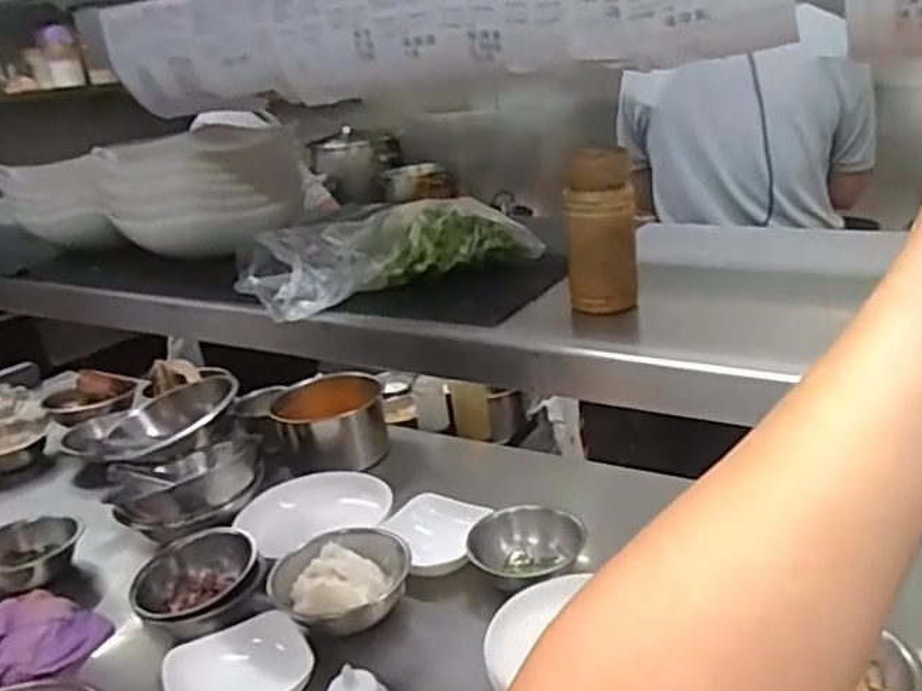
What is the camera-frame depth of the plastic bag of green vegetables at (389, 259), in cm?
63.8
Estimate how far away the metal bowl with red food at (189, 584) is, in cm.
102.6
